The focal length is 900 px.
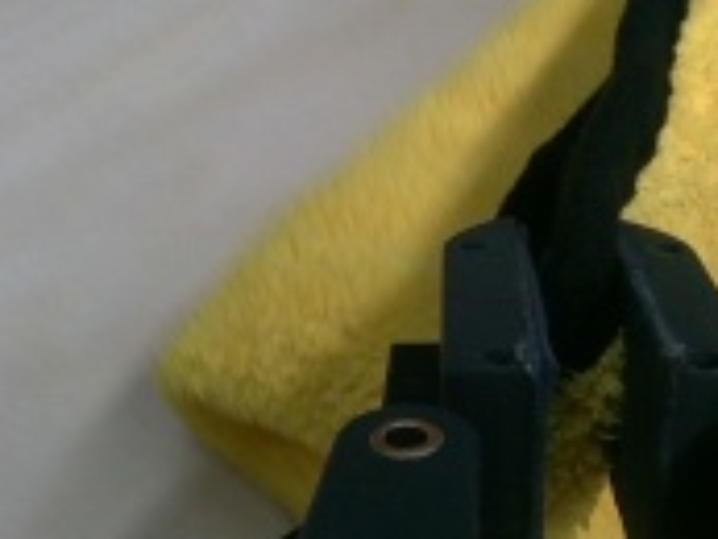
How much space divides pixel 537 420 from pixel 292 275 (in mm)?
74

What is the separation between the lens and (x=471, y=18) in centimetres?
22.2

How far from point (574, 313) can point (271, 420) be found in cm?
5.3

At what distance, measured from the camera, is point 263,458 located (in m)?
0.15

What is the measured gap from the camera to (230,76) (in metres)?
0.20

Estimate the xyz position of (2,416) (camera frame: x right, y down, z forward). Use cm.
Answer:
(-5.7, 2.4, 15.5)

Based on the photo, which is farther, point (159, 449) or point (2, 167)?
point (2, 167)

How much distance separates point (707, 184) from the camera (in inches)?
4.98

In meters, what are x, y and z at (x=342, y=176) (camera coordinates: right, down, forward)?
(-0.003, -0.018, 0.172)

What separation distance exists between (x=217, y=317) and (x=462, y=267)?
64 millimetres

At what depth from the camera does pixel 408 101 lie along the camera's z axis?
0.20 m

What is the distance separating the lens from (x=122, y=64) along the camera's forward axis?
19.7 cm

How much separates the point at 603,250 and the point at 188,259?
3.94 inches

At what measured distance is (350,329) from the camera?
131mm

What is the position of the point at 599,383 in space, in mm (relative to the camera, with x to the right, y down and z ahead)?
(25, 12, 90)

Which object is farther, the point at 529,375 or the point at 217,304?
the point at 217,304

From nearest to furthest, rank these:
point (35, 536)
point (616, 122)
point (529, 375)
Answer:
1. point (529, 375)
2. point (616, 122)
3. point (35, 536)

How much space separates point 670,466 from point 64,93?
6.09 inches

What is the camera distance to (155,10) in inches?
8.14

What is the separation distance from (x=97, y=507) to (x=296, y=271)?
4.9 centimetres

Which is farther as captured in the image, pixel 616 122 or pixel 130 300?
pixel 130 300

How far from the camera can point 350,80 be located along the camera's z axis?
0.672ft

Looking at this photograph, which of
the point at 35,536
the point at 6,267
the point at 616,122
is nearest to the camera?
the point at 616,122
